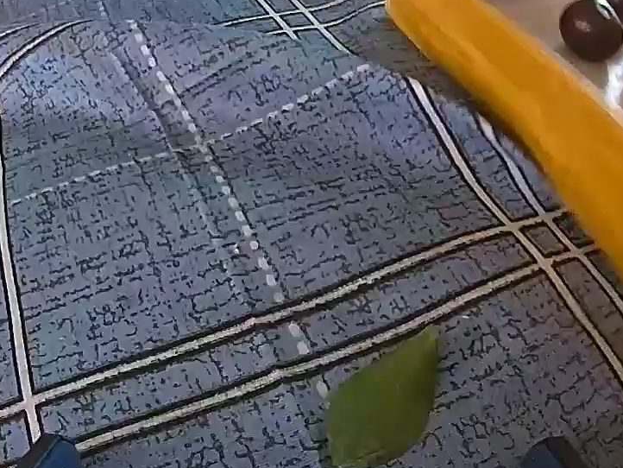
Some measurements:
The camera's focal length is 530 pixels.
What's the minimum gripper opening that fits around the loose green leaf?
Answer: 2.2 cm.
